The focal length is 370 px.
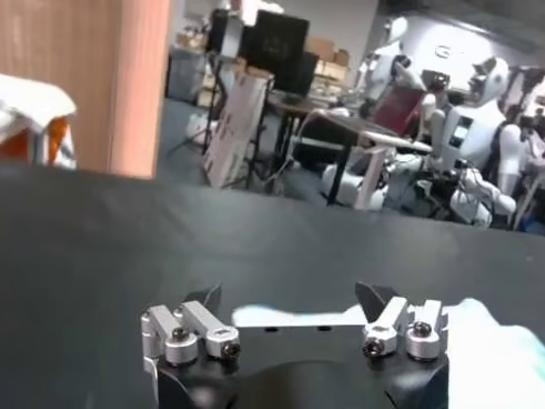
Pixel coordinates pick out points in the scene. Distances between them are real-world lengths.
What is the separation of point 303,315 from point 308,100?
2.501 meters

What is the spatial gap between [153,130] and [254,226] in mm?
1040

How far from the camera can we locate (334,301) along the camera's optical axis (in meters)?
0.375

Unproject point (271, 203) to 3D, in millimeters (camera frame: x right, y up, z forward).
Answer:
(-2, 1, 571)

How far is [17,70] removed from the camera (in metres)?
1.429

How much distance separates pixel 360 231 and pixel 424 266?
10.4 cm

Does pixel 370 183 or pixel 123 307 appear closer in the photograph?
pixel 123 307

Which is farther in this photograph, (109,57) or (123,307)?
(109,57)

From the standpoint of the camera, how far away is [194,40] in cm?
511.7

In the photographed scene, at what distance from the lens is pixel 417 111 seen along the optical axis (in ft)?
5.737

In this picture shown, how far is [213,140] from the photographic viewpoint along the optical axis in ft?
10.087

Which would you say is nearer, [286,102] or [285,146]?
[286,102]

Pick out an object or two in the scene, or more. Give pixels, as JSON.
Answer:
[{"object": "shirt", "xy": [514, 347]}]

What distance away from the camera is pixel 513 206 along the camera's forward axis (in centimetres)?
174.8

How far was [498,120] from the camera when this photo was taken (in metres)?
1.799

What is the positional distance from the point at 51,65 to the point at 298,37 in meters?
1.239

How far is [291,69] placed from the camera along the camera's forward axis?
2087 mm

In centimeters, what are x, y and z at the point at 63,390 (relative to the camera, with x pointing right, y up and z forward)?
(-12.8, -11.4, 22.2)
